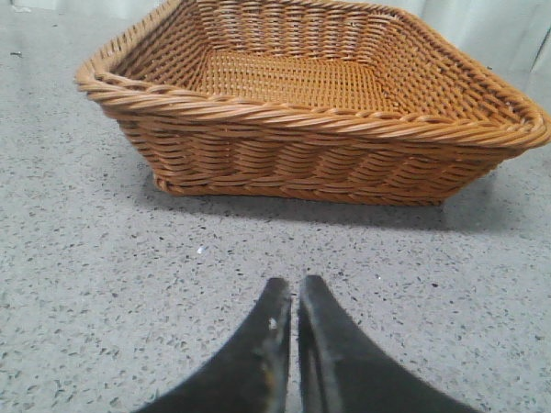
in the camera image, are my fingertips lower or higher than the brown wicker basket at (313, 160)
Lower
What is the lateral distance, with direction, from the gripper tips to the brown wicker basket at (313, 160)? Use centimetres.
Right: 1.2cm
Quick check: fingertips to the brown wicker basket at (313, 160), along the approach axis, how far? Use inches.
About 5.1in
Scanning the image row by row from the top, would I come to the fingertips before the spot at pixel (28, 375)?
Yes
